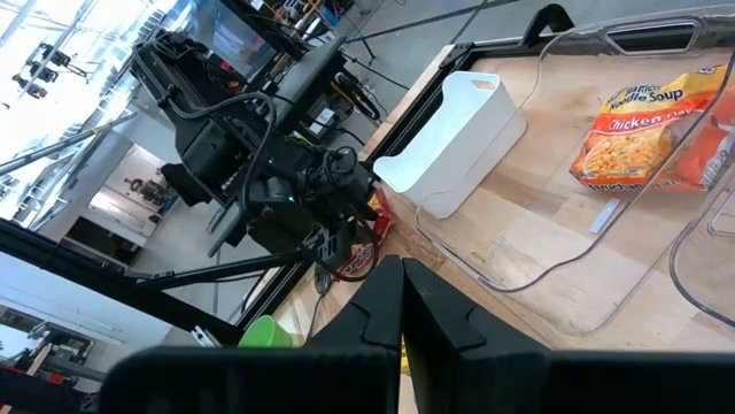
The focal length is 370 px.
Estimate how far the surface at (436, 166) lies from the surface at (110, 68) in the physical scene. Report lengths in feet. Digits only.
Answer: 15.6
Length of the straight line joining the surface at (169, 221) and the surface at (39, 330) (feet)? Digits only.
Answer: 5.2
Tell me the distance from the viewpoint to the surface at (183, 361). Report lengths in feet. Digits only.
Answer: 0.1
As seen in the photo, which lies farther from the camera: the surface at (169, 221) or the surface at (51, 290)?
Answer: surface at (169, 221)
